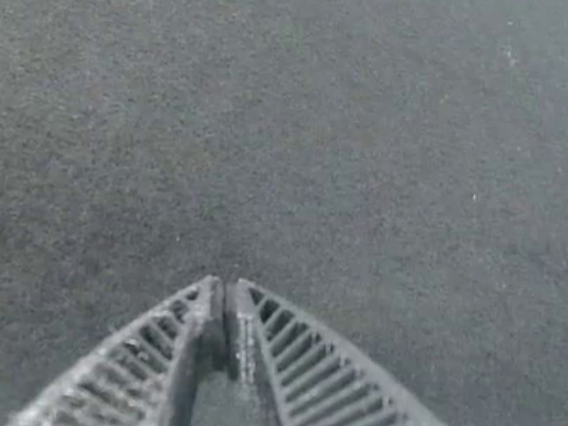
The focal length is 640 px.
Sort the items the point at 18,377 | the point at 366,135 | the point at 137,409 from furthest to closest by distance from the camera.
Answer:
1. the point at 366,135
2. the point at 18,377
3. the point at 137,409

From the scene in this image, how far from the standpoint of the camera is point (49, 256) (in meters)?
0.217

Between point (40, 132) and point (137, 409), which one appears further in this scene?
point (40, 132)

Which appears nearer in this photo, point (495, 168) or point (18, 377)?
point (18, 377)

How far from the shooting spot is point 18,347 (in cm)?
20.1

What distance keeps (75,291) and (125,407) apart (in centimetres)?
12.6

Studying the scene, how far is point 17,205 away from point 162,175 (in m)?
0.052

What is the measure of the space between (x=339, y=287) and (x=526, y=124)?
0.412 feet

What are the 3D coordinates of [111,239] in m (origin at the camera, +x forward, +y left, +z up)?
(0.225, 0.061, -0.009)

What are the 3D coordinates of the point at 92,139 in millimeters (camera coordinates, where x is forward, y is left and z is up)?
(242, 73, 28)

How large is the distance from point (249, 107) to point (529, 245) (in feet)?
0.418

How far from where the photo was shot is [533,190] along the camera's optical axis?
0.904 feet

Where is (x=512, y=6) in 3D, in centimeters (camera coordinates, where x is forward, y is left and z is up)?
(33.0, -11.8, 10.7)

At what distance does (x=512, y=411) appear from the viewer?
8.86 inches

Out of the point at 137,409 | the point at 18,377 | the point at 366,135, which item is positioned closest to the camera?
the point at 137,409

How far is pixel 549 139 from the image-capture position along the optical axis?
29.1cm

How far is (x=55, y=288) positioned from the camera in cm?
21.3

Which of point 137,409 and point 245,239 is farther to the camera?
point 245,239

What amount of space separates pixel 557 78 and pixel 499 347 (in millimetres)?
147

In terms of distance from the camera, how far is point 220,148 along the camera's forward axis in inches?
9.89

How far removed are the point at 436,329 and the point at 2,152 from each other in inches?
6.77

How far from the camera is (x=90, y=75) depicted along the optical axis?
0.840 feet

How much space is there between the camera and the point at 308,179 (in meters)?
0.254
